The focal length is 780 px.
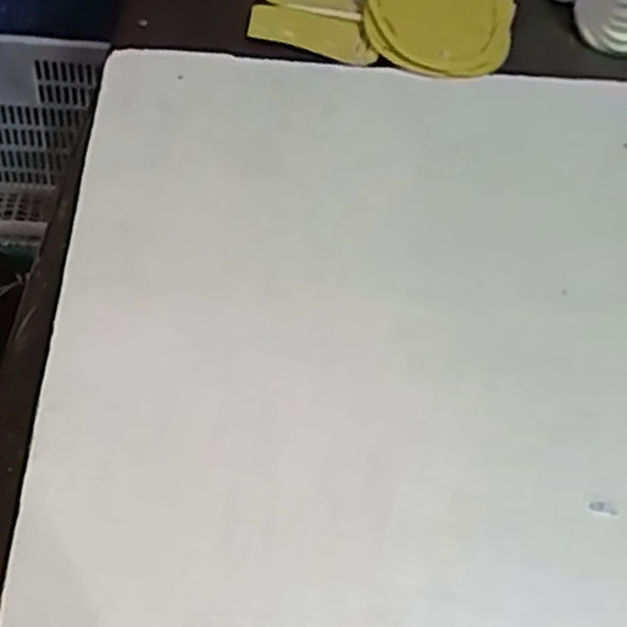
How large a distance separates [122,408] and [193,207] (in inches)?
4.92

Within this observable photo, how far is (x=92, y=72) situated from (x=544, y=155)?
0.99 meters

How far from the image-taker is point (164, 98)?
1.466ft

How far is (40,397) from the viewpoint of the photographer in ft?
1.01

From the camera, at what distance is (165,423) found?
314mm

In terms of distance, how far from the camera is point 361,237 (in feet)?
1.29

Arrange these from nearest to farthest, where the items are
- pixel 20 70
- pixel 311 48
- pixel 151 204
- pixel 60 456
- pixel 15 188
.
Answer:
pixel 60 456 → pixel 151 204 → pixel 311 48 → pixel 20 70 → pixel 15 188

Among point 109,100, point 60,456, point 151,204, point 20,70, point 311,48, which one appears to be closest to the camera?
point 60,456

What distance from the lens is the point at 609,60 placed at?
1.823 ft

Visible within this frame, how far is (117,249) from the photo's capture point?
371 millimetres

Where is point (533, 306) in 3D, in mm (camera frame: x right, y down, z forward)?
(100, -2, 367)

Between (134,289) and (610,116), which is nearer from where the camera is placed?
(134,289)

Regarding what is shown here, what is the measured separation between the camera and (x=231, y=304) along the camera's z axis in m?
0.36

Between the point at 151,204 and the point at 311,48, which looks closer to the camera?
the point at 151,204

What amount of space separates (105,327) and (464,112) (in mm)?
260

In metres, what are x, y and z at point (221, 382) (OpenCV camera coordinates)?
(-0.039, 0.029, 0.331)

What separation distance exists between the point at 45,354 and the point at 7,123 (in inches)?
46.37

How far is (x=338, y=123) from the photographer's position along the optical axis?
450mm

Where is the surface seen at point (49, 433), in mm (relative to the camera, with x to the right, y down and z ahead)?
(-103, 47, 296)

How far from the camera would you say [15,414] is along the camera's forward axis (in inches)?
11.91

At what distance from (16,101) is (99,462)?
1.20 metres

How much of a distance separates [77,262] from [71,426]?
90 mm
